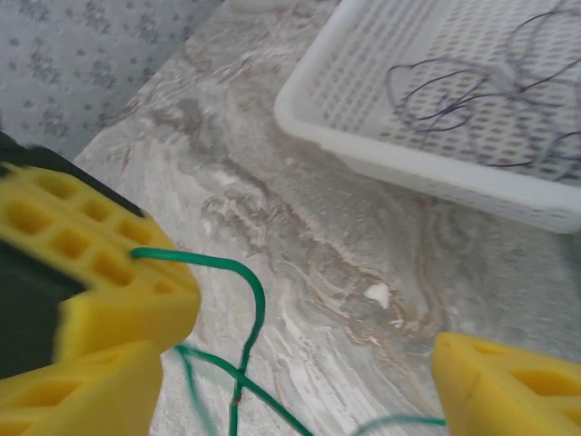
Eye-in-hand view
Along the camera's viewing axis, the surface at (93, 80) is 60 cm out.
Going straight from the surface at (22, 201) to the surface at (393, 155) covers 19 cm.
The additional distance from the camera to the surface at (375, 131), beyond the surface at (22, 201), is 27 cm.
The surface at (152, 173) and the surface at (93, 80) are 27 cm apart.
The range from the camera to the surface at (393, 155) is 22 cm.
Seen from the camera, the surface at (35, 224) lies at a depth of 9 cm.
